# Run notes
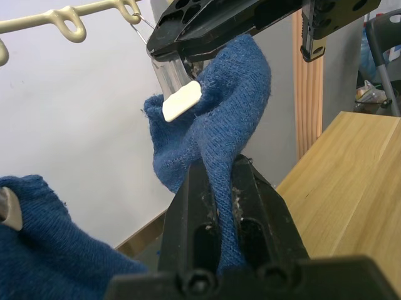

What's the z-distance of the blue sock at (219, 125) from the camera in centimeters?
8.5cm
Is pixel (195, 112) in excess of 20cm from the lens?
No
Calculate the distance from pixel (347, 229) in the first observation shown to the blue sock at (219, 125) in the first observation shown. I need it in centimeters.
25.0cm
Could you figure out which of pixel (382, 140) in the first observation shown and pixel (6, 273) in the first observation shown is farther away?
Pixel (382, 140) in the first observation shown
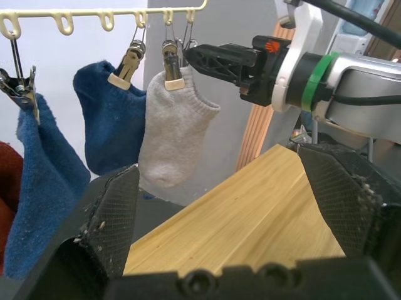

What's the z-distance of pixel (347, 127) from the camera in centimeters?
19.6cm
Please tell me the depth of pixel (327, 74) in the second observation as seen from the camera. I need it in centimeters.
19.4cm
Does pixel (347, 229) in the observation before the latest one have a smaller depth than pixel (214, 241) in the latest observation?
Yes
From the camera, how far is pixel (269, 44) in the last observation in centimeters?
20.9cm
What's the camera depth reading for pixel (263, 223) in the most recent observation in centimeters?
36.8cm
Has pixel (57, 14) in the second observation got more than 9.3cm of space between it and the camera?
Yes
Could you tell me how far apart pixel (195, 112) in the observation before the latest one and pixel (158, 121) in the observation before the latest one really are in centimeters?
2.9cm
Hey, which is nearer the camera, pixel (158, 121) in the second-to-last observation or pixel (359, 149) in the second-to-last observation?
Pixel (158, 121) in the second-to-last observation
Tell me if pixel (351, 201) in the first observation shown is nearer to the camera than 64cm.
Yes
